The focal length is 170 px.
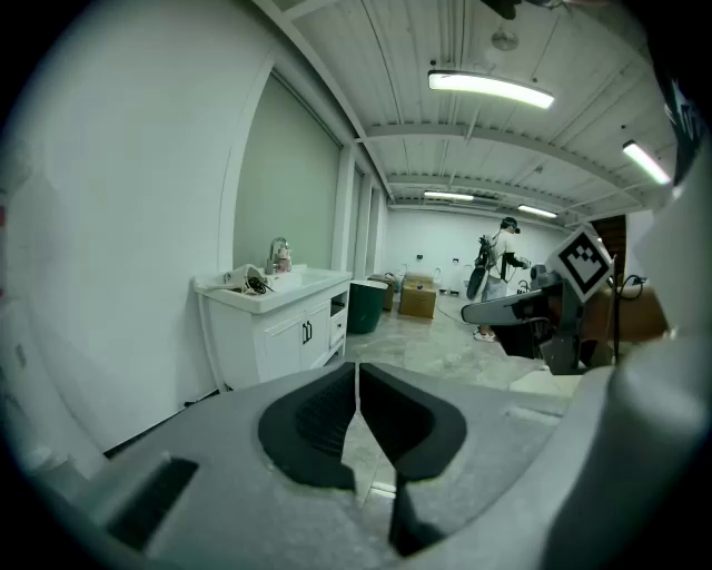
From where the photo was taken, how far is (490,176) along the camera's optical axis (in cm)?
277.5

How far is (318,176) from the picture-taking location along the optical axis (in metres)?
1.819

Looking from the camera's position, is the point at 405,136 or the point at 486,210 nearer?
the point at 405,136

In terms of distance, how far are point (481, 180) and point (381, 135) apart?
2780 mm

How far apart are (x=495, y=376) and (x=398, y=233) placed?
447.3 cm

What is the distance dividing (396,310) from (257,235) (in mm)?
2640

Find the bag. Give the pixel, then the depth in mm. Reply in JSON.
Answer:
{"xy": [247, 278], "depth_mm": 603}

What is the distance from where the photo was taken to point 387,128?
1.966 meters

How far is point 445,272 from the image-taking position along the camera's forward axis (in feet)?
15.814

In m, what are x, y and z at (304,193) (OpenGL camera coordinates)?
(-0.562, 0.956, -1.633)

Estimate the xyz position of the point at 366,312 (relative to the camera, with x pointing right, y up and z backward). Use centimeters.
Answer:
(11.6, -35.5, -195.6)

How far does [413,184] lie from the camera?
3651mm

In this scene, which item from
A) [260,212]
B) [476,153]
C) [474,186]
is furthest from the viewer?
[474,186]

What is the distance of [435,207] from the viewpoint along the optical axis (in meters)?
4.504

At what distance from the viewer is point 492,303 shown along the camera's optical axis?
158 millimetres

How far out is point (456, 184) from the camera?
325.0 centimetres

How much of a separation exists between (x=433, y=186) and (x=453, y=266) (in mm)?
2446
